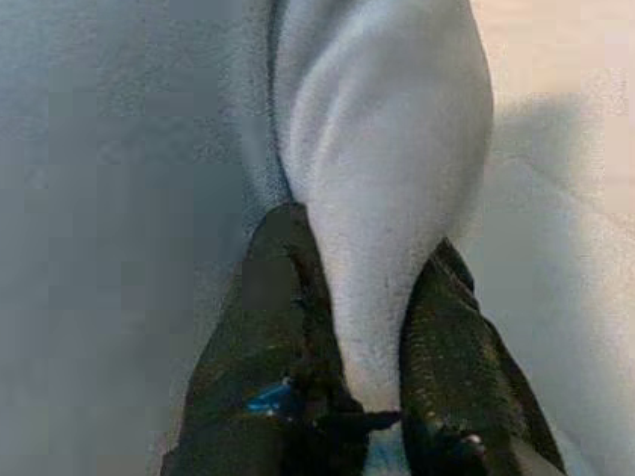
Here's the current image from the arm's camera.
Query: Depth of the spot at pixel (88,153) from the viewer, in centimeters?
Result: Roughly 9.4 cm.
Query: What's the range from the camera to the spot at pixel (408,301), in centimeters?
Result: Roughly 7.0 cm.
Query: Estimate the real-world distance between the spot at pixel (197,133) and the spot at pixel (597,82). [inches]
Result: Roughly 13.0 in.
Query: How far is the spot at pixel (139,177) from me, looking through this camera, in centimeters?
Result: Roughly 9.6 cm.
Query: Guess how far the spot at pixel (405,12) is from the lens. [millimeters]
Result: Roughly 88 mm.
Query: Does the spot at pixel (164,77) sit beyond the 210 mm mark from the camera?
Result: No.
